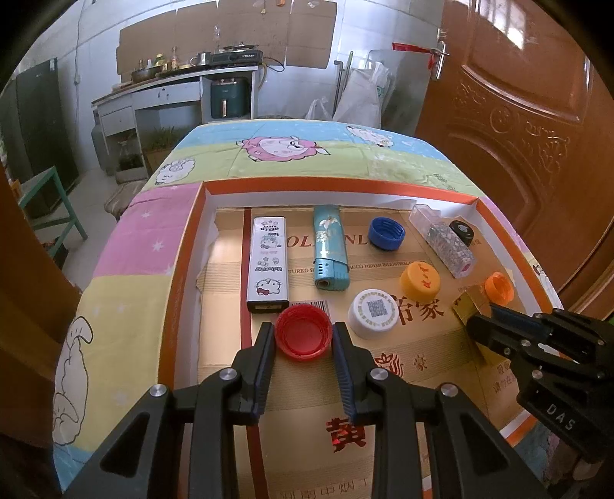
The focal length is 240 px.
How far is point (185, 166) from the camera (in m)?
0.258
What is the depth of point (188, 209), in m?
0.198
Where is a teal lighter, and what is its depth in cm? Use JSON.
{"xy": [331, 271], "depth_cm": 14.7}
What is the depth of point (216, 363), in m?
0.114
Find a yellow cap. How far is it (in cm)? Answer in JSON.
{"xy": [421, 283], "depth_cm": 14.6}
